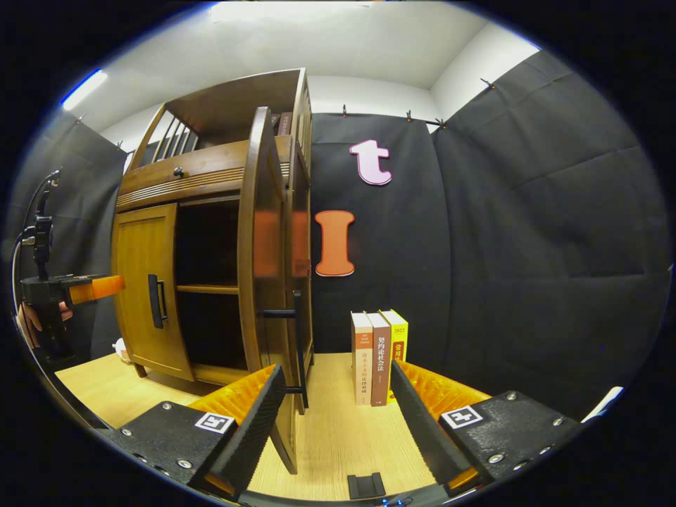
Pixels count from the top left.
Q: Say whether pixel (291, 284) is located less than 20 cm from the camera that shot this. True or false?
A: false
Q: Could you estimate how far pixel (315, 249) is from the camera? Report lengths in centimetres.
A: 102.0
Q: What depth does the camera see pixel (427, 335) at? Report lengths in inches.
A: 38.2
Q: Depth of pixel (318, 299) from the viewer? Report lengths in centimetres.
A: 101.0
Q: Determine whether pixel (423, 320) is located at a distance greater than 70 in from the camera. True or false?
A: false
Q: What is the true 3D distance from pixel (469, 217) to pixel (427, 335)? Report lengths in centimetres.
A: 66.6
